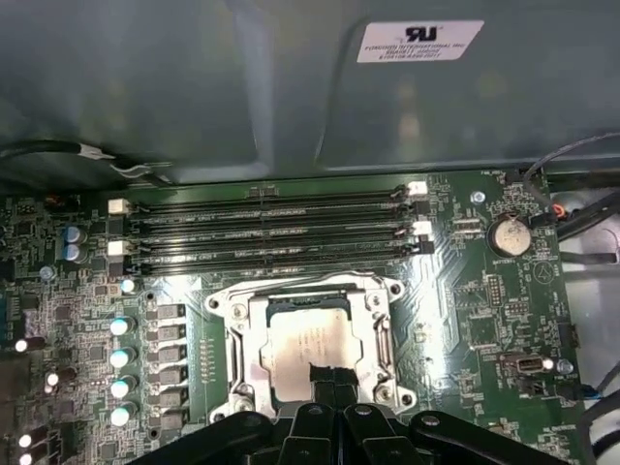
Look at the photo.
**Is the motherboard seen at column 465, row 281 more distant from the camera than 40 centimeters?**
no

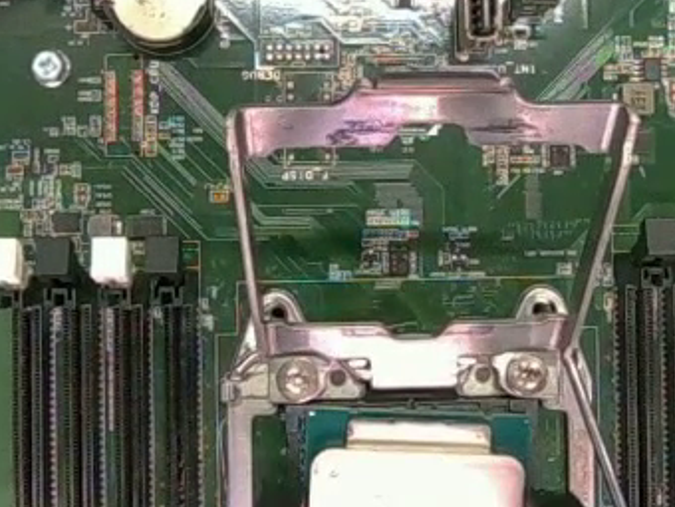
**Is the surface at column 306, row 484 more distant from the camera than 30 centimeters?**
no

